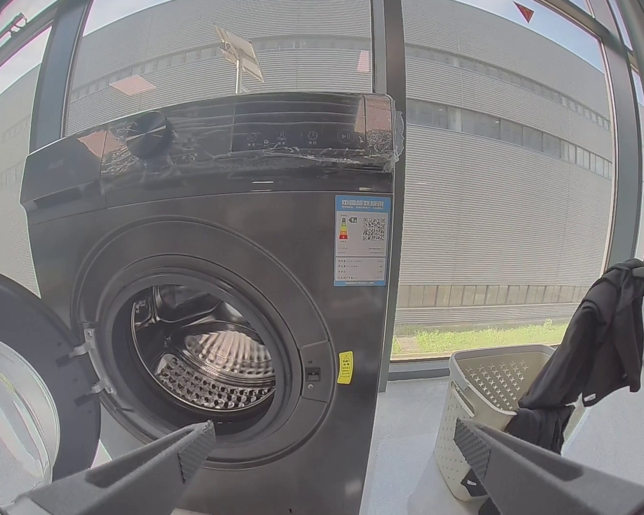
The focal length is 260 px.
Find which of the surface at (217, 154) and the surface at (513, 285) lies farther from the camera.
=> the surface at (513, 285)
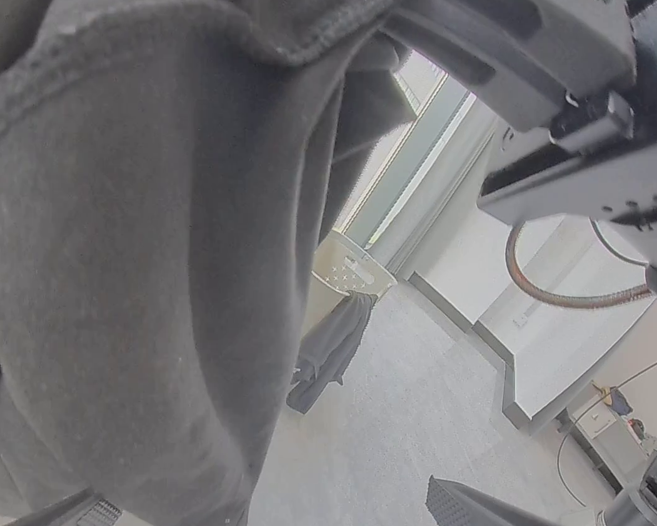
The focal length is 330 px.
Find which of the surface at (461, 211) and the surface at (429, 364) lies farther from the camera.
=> the surface at (461, 211)
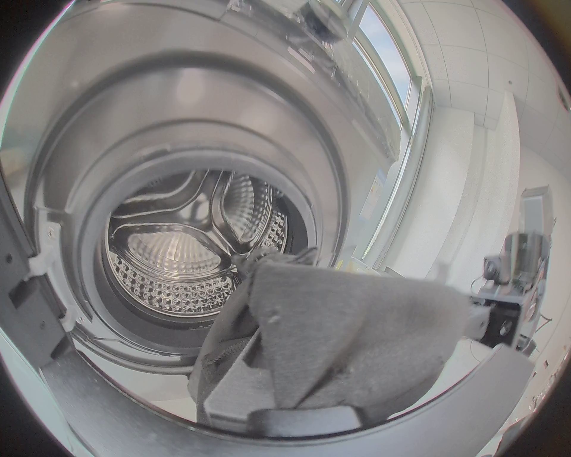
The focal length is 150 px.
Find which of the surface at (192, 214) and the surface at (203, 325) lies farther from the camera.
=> the surface at (192, 214)
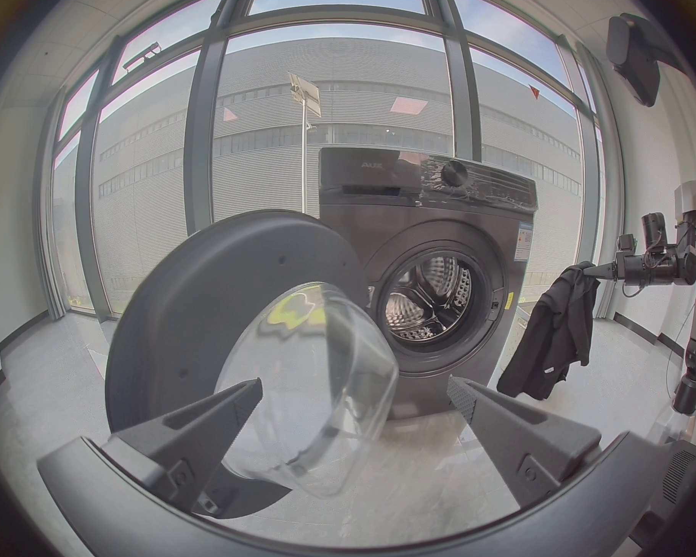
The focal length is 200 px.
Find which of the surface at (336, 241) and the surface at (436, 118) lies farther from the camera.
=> the surface at (436, 118)
